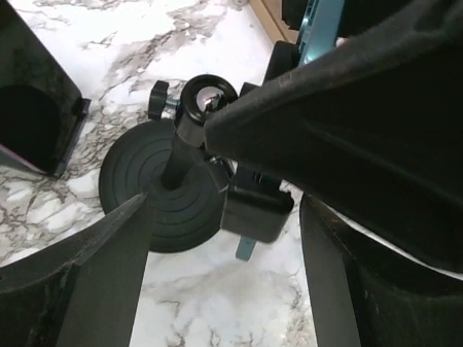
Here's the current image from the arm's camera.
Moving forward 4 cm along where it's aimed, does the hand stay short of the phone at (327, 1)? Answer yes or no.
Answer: No.
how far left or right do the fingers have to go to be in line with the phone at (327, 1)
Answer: Right: 3 cm.
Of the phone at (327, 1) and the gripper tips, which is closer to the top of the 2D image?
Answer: The phone at (327, 1).
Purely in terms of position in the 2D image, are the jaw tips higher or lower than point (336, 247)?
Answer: Higher.
